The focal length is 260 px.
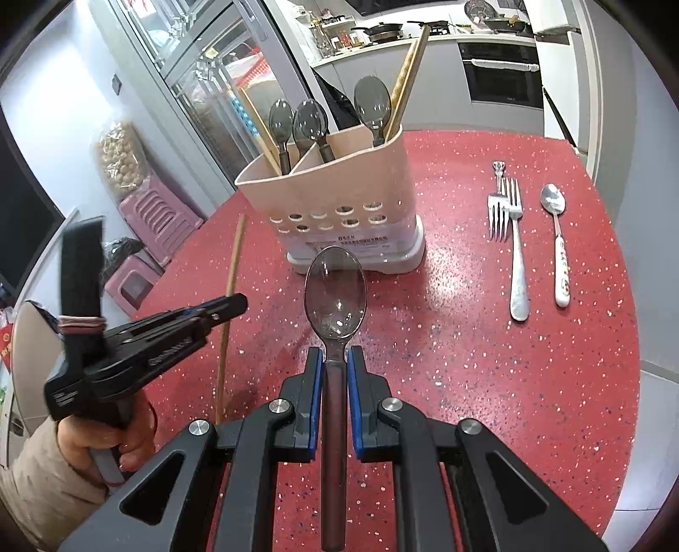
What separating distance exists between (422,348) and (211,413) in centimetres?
22.4

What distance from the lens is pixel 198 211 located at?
140.6cm

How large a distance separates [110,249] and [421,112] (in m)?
2.334

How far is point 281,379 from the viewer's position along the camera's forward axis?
0.760 ft

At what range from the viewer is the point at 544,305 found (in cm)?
17.4

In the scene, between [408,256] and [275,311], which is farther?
[275,311]

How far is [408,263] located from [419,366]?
4.00 inches

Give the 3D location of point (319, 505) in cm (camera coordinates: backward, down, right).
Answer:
(-14.7, 16.3, -1.0)

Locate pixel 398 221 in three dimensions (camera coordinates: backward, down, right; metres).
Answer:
(-0.215, -0.059, 0.057)

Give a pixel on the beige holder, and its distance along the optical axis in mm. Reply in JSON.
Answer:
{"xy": [335, 187], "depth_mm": 193}

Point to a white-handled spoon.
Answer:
(558, 246)

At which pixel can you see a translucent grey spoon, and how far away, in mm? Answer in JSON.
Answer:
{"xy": [335, 293], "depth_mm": 136}

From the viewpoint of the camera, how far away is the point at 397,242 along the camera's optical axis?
0.232 meters

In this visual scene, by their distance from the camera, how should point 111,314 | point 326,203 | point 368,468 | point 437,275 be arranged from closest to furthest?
1. point 368,468
2. point 326,203
3. point 437,275
4. point 111,314

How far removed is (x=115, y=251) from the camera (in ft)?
3.574

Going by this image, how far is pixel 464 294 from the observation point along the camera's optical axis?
0.216 metres

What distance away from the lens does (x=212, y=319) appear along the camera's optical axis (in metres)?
0.184

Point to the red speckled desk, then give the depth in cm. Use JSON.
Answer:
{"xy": [467, 382], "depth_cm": 16.9}

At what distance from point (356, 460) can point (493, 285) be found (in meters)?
0.189

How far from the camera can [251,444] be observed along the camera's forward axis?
0.199 ft

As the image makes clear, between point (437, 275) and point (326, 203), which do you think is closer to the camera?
point (326, 203)
